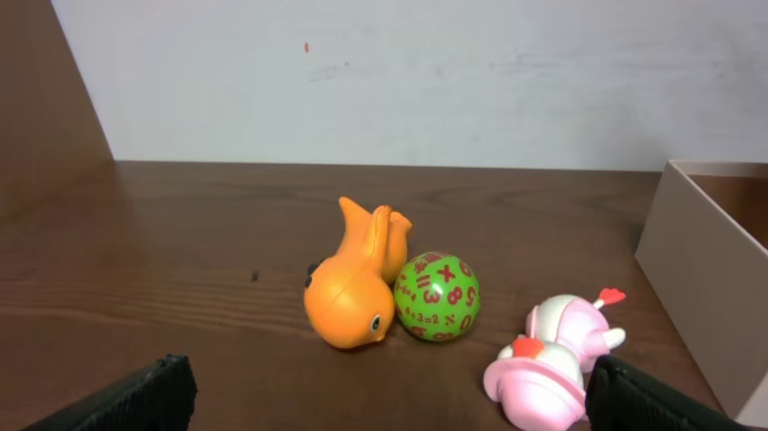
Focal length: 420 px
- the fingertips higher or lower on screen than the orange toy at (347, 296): lower
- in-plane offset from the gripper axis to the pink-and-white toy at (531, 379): 3.5 inches right, 4.5 inches down
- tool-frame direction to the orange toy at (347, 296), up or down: down
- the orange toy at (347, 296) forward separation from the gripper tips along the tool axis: 6.8 inches
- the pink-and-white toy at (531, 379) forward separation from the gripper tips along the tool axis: 4.3 inches
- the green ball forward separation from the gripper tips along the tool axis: 7.0 inches
